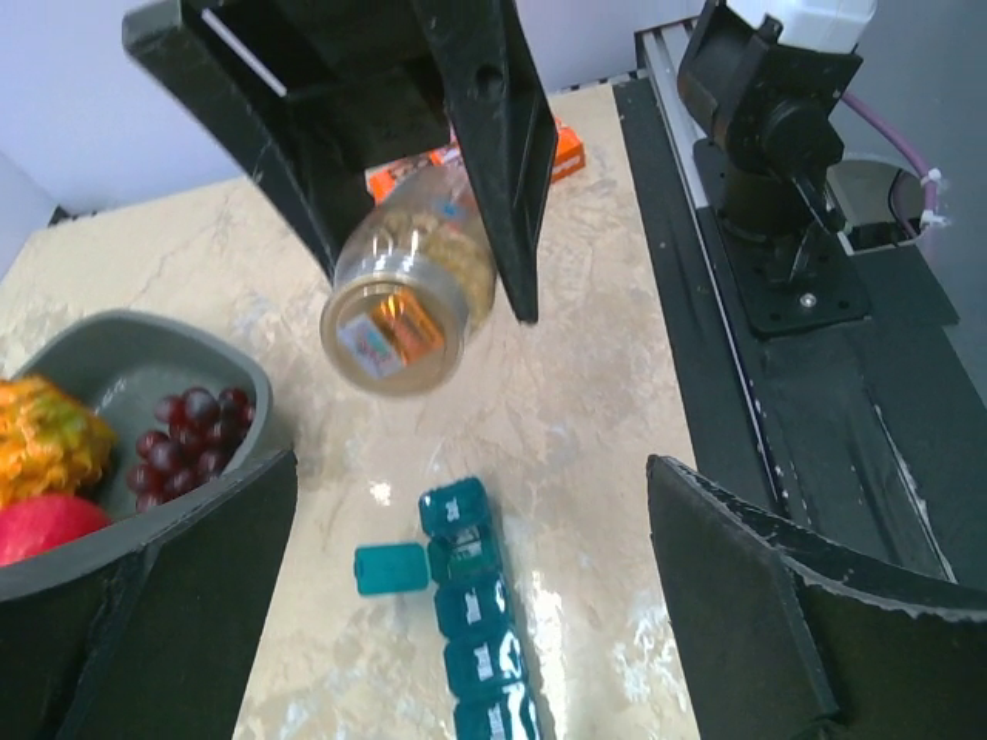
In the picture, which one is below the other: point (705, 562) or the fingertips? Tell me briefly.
In the picture, point (705, 562) is below the fingertips.
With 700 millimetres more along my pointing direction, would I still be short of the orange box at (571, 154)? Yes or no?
No.
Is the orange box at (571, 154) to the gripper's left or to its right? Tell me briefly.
To bring the tool in line with the orange box at (571, 154), nudge it right.
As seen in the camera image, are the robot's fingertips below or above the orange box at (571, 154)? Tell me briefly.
In the camera image, the robot's fingertips are below the orange box at (571, 154).
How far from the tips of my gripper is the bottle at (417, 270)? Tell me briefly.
Measured from the fingertips, the bottle at (417, 270) is 5.5 centimetres away.
